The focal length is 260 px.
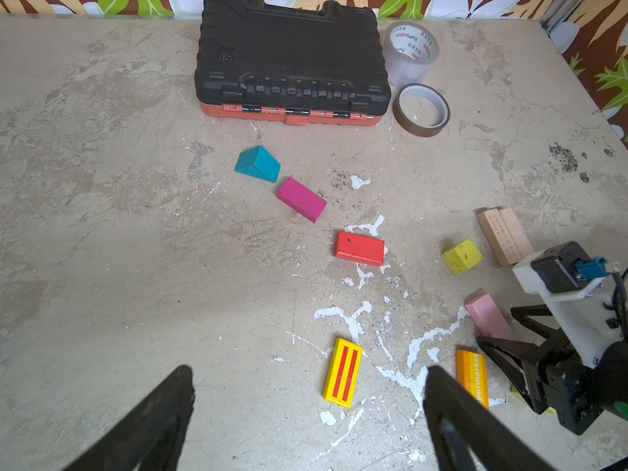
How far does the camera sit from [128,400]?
0.25 metres

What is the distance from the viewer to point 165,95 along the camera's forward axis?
1.234 feet

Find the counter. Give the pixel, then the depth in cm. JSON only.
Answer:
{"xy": [56, 205], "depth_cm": 30.2}

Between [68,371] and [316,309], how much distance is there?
25.1cm

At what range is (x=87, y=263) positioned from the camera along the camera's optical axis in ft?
0.94

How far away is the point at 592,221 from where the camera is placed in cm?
42.8

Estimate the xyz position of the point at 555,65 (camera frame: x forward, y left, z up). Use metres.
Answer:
(0.557, -0.504, 0.332)

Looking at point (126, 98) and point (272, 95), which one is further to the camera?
point (126, 98)

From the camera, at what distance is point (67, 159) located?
1.056ft

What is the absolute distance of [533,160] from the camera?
1.481 ft

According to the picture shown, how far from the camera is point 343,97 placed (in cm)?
35.7

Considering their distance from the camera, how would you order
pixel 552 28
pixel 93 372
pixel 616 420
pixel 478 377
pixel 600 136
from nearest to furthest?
pixel 93 372
pixel 478 377
pixel 616 420
pixel 600 136
pixel 552 28

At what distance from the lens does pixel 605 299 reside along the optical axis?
0.22 metres

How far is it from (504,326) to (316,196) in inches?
10.97

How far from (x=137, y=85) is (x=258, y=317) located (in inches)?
13.96

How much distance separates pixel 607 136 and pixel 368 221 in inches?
20.63

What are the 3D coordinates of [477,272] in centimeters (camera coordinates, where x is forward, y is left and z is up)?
(36.3, -22.2, -4.6)

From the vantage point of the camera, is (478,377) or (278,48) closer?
(478,377)
